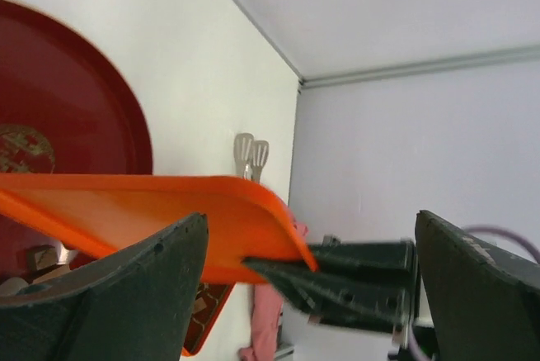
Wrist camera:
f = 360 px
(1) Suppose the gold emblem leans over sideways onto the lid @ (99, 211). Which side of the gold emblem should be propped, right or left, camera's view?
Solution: right
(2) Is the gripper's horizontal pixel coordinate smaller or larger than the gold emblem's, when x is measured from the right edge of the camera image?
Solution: smaller
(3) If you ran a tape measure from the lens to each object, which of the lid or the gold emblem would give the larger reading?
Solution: the gold emblem
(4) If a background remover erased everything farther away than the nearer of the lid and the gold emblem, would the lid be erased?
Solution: no
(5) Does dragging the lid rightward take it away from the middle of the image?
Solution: no
